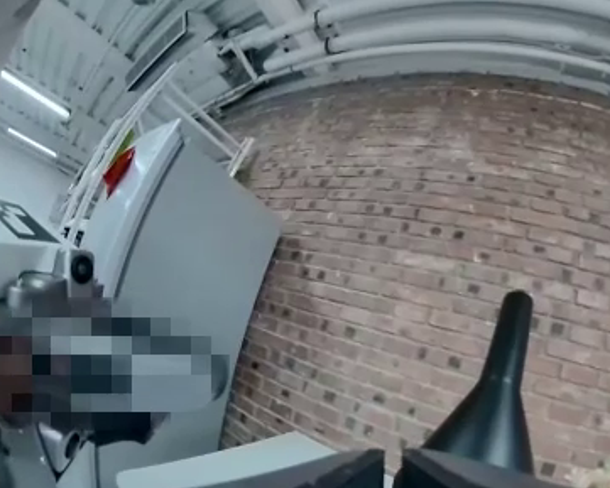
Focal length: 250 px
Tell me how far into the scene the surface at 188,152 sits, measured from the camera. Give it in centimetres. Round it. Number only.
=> 77
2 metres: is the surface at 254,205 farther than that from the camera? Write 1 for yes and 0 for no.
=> 0
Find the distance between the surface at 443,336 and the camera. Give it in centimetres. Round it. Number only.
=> 63
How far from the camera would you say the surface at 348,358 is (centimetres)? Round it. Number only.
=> 77
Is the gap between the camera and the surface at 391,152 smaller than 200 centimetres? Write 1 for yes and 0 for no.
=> 1
